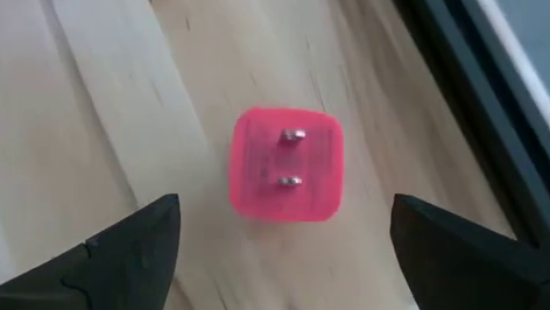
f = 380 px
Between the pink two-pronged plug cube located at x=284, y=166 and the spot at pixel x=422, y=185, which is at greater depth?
the spot at pixel x=422, y=185
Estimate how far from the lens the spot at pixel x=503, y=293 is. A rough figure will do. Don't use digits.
sixty-seven millimetres
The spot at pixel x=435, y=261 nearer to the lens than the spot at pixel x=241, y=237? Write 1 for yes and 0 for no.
1
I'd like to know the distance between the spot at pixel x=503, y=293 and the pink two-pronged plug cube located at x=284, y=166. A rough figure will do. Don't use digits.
sixty-three millimetres
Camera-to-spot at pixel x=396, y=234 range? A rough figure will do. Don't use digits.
one hundred five millimetres
